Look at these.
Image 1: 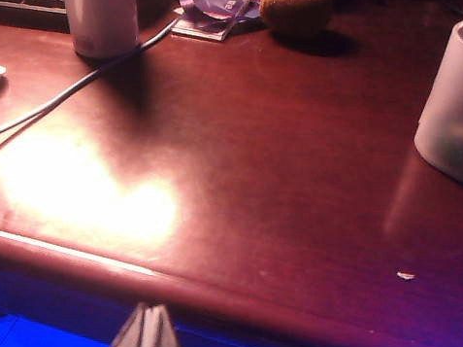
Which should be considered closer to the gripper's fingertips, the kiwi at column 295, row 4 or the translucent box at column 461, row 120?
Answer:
the translucent box
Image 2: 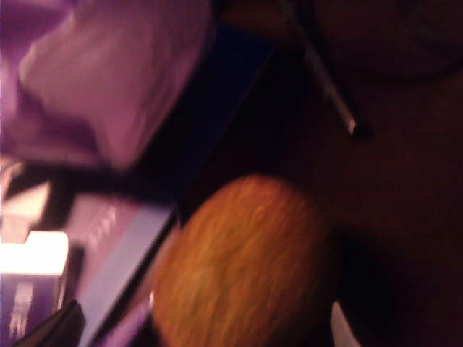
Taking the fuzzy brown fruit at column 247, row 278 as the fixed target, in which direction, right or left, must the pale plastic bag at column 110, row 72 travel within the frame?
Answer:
right
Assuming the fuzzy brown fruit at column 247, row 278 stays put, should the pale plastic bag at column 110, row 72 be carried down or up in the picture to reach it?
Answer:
down
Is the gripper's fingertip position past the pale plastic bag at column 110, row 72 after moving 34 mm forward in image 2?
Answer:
no
